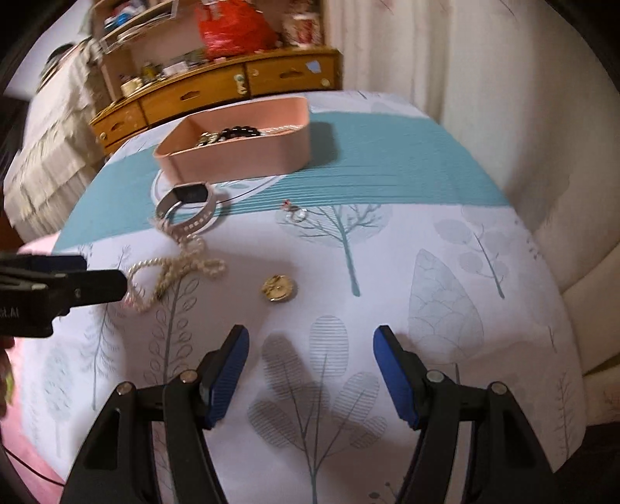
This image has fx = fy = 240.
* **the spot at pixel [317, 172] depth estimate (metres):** 0.224
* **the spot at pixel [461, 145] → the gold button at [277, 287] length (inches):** 13.1
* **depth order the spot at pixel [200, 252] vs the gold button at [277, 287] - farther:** spot at pixel [200, 252]
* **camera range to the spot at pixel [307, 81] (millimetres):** 698
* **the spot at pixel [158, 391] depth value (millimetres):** 67
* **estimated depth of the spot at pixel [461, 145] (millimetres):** 266
